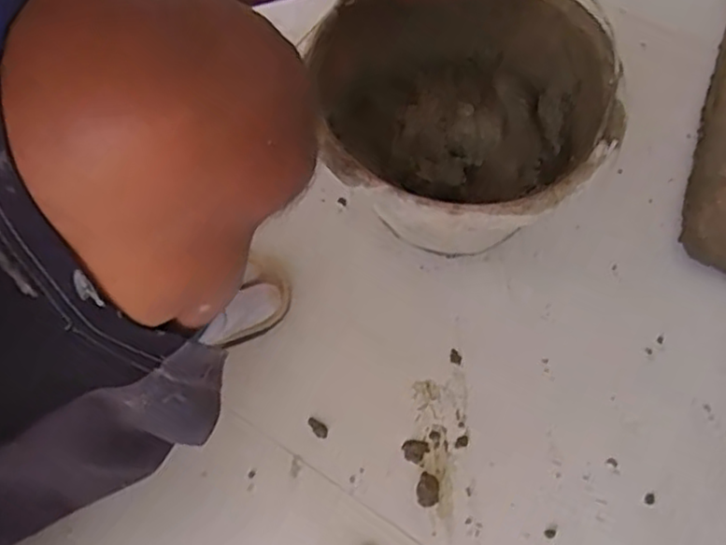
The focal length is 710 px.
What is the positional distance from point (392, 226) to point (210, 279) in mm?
386

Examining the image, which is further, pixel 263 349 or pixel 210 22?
pixel 263 349

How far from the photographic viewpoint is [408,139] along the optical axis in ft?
1.987

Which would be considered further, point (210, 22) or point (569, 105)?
point (569, 105)

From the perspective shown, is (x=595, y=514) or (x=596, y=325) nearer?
(x=595, y=514)

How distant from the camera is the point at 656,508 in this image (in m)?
0.561

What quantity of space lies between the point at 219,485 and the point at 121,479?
0.448ft

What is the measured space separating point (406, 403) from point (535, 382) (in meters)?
0.114

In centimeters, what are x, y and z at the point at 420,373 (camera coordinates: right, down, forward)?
(5.1, 8.9, 62.1)

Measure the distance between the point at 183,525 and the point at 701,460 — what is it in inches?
16.86

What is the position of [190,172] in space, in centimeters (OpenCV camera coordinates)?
(-6.0, -3.5, 25.1)

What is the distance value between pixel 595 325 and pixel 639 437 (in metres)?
0.104

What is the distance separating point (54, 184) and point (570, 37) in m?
0.490

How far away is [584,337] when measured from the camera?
628 millimetres

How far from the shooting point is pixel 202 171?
25.3cm

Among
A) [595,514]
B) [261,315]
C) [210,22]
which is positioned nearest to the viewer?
[210,22]

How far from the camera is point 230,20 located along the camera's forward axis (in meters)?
0.258

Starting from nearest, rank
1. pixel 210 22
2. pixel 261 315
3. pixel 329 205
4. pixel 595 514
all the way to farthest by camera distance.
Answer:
pixel 210 22 < pixel 595 514 < pixel 261 315 < pixel 329 205

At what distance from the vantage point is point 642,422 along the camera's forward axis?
592 millimetres

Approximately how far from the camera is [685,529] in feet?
1.807

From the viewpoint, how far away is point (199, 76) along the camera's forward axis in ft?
0.797

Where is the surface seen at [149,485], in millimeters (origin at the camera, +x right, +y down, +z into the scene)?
(-176, 175, 592)

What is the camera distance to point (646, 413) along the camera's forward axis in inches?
23.35
